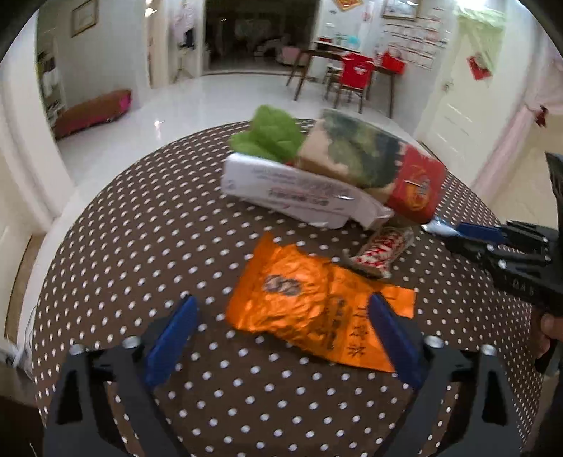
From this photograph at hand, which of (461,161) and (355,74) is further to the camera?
(355,74)

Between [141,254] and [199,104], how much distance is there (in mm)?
2668

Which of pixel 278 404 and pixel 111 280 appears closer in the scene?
pixel 278 404

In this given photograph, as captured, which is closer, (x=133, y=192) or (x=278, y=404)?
(x=278, y=404)

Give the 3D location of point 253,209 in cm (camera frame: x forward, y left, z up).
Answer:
(15.8, 2.0, 1.3)

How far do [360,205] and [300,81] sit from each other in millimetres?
2845

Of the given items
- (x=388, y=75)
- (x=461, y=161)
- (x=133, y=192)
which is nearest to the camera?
(x=133, y=192)

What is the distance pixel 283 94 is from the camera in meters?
2.632

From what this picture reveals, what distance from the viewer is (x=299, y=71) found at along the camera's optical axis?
3.704m

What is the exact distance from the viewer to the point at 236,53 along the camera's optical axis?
12.652 ft

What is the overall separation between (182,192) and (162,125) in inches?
86.40

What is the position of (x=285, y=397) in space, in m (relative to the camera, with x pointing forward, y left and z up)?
(0.086, -0.002, -0.083)

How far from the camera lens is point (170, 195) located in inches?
6.39

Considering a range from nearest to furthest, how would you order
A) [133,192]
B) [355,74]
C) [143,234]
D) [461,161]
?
[143,234]
[133,192]
[461,161]
[355,74]

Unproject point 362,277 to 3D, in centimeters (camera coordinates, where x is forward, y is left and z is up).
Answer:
(12.5, -4.9, -2.9)

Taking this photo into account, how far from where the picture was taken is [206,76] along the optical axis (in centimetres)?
328.7

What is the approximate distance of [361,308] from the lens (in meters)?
0.115

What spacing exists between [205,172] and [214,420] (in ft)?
0.595

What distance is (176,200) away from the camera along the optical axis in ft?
0.520

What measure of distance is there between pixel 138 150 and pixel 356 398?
200.0 centimetres

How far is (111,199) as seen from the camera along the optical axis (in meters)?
0.155

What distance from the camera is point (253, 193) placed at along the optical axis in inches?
5.83

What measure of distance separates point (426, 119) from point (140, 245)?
3088 millimetres
